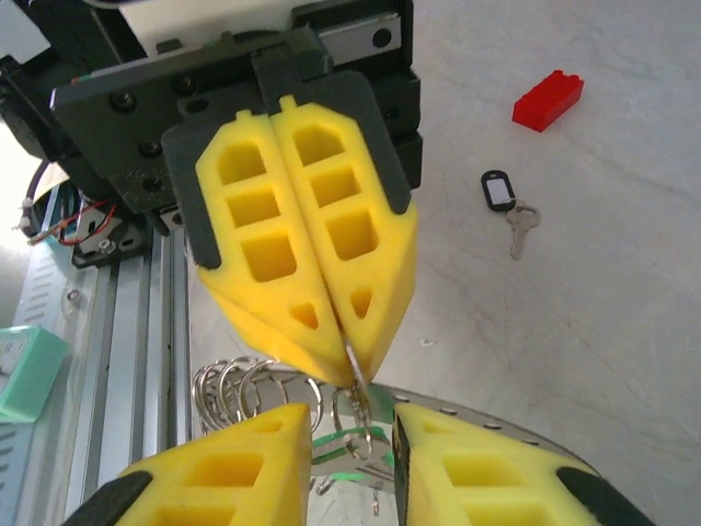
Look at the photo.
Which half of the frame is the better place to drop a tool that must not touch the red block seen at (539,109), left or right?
Left.
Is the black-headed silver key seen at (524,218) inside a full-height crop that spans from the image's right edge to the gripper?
Yes.
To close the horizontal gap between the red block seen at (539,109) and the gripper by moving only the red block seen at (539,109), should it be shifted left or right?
Left.
